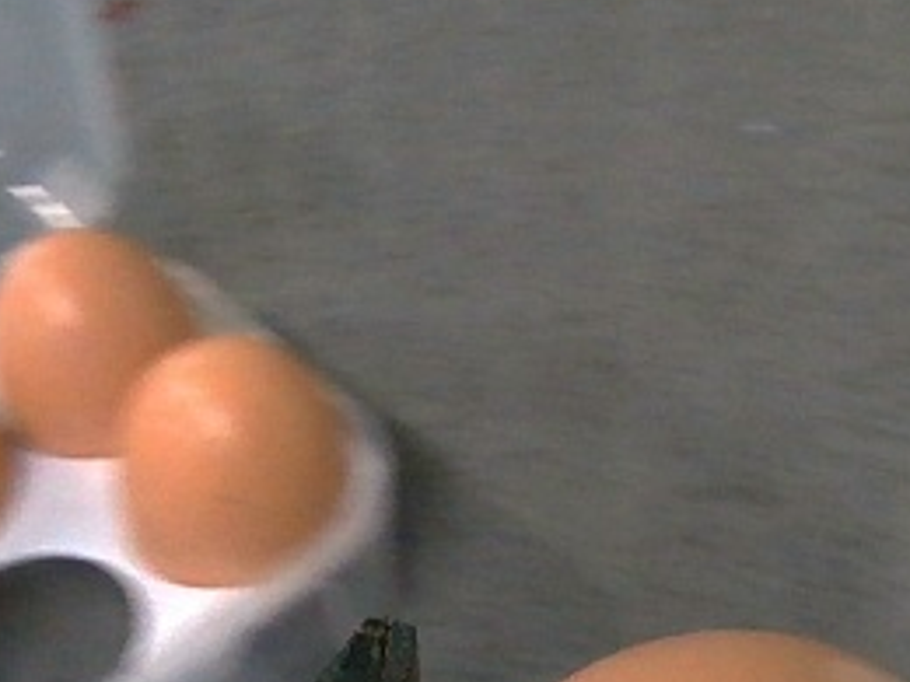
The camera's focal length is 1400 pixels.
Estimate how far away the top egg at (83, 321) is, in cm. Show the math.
True size ~ 4.1 cm
Endpoints: (15, 422), (135, 245)
Apparent size = sqrt((135 - 15)**2 + (422 - 245)**2) = 214 px
Distance = focal length * true size / apparent size = 1400 * 4.1 / 214 = 26.8 cm
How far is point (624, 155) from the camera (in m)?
0.38
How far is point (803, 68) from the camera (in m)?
0.41
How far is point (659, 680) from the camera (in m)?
0.09
